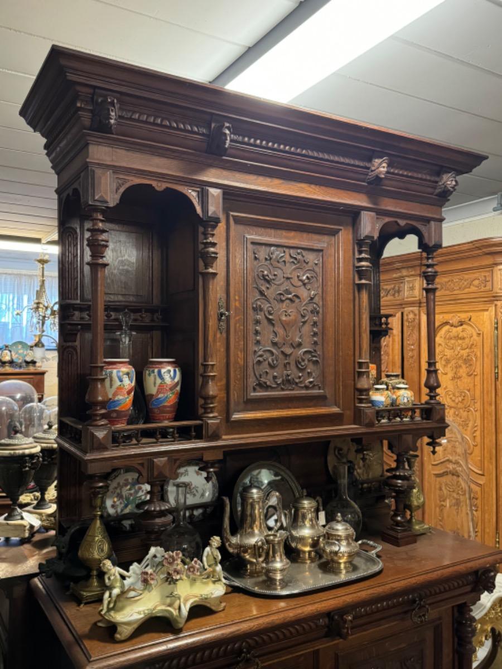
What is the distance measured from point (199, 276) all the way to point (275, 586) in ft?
3.16

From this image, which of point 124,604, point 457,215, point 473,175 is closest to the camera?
point 124,604

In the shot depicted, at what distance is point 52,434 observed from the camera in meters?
2.25

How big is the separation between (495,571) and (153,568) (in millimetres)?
1285

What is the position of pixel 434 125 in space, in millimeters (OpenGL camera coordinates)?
(846, 962, -2699)

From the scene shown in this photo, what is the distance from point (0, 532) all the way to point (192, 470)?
0.72 meters

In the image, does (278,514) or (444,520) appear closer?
(278,514)

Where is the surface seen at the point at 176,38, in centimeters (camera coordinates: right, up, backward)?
(-24, 97, -192)

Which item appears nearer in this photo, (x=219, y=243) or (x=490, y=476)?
(x=219, y=243)

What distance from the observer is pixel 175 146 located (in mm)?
1737

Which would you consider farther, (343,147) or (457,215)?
(457,215)

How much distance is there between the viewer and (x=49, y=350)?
7641 millimetres

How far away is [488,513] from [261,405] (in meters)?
2.53

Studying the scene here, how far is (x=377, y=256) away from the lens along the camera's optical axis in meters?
2.61

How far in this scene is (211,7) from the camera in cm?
174

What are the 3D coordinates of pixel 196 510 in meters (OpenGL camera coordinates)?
(-0.19, -0.62, -2.07)

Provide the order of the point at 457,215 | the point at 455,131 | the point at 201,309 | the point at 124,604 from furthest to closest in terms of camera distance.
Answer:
the point at 457,215 > the point at 455,131 > the point at 201,309 > the point at 124,604

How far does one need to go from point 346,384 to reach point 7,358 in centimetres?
377

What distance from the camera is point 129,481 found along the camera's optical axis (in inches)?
76.9

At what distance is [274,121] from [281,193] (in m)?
0.23

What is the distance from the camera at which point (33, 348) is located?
5535mm

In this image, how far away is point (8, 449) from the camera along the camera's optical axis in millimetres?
2092

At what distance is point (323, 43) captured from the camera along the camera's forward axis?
1816mm
